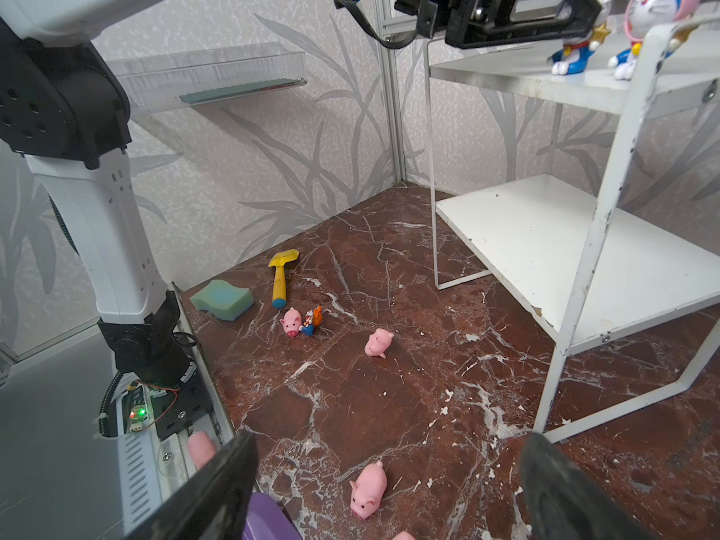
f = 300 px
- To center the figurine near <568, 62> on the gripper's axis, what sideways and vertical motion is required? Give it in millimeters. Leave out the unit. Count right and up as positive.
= (129, 114)
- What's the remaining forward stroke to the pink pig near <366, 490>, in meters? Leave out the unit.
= 0.13
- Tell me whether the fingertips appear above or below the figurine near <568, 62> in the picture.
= below
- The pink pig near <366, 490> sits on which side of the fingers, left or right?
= left
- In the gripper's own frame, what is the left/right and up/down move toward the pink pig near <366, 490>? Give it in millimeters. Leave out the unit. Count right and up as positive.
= (-16, -244)
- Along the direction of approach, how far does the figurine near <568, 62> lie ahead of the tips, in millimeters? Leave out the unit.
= 184
